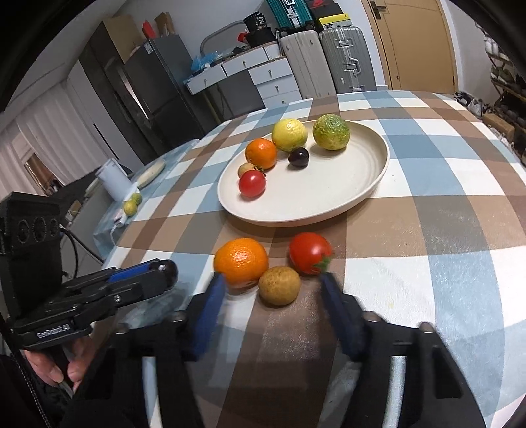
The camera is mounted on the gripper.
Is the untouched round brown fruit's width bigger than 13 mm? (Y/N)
Y
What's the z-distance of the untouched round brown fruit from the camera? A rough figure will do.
Roughly 124 mm
